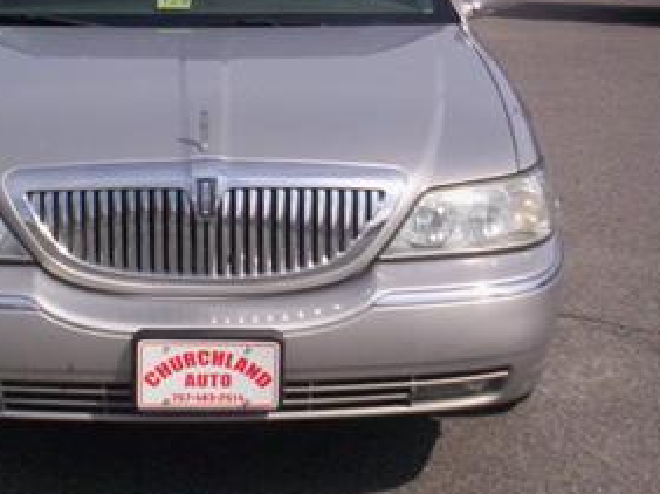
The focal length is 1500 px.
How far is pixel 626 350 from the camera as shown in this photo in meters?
5.44

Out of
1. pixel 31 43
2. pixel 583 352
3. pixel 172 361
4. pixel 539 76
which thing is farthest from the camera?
pixel 539 76

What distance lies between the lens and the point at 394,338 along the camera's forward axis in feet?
12.1

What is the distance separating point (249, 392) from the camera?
144 inches

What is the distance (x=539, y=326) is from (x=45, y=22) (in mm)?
1984

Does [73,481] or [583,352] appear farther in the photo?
[583,352]

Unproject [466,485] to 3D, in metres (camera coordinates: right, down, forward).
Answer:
(0.38, 0.66, 4.23)

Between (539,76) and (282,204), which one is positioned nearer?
(282,204)

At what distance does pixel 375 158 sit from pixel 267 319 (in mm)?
502

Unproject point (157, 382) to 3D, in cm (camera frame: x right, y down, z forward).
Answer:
(-42, 33, 363)

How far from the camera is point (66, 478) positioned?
4195 mm

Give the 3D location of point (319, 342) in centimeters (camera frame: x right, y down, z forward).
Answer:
(-3, 23, 364)

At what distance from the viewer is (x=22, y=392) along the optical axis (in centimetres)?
370

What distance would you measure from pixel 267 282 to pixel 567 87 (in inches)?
323

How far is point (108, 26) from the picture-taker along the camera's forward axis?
189 inches

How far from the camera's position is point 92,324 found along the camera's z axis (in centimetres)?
360

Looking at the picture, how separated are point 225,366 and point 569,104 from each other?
7.47 metres

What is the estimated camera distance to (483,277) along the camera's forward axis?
3793 millimetres

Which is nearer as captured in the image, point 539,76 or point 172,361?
point 172,361

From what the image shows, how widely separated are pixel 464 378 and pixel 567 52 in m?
10.3

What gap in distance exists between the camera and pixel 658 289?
619cm

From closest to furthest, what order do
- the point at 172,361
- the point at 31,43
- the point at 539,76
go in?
1. the point at 172,361
2. the point at 31,43
3. the point at 539,76

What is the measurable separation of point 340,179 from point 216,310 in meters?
0.44
